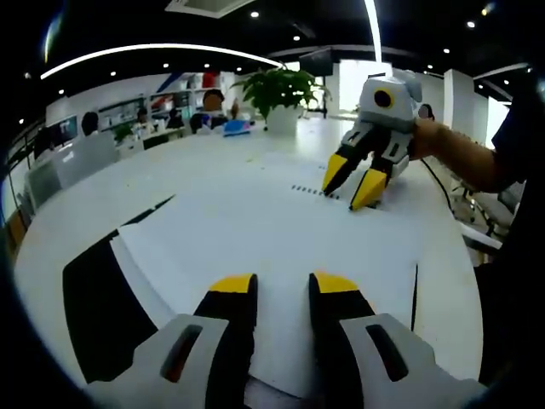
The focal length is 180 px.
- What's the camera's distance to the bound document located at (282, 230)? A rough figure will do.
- approx. 17 centimetres
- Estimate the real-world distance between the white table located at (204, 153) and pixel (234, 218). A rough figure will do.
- approx. 38 centimetres
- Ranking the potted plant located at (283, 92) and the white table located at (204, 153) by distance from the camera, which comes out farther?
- the potted plant
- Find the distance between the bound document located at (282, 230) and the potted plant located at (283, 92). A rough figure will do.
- approx. 64 centimetres
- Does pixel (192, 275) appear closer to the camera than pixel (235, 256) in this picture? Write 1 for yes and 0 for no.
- 1
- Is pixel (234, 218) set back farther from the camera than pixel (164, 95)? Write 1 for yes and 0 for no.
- 0
